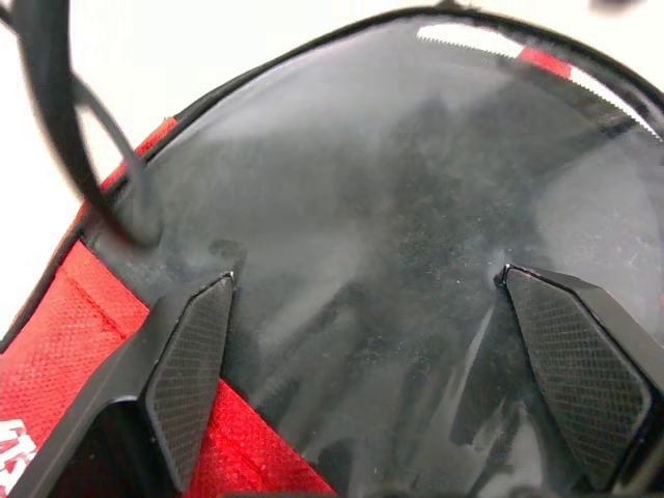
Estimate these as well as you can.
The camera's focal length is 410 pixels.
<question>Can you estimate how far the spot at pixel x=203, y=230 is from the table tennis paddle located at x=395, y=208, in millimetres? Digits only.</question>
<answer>55</answer>
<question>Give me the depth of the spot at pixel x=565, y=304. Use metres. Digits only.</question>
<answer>0.078</answer>
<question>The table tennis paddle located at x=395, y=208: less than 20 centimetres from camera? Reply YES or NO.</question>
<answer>YES</answer>
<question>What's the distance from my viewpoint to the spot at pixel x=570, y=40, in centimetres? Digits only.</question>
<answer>16.6</answer>
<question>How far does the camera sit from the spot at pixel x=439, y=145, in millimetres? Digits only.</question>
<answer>127</answer>
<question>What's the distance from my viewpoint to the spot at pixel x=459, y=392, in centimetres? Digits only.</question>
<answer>9.3</answer>
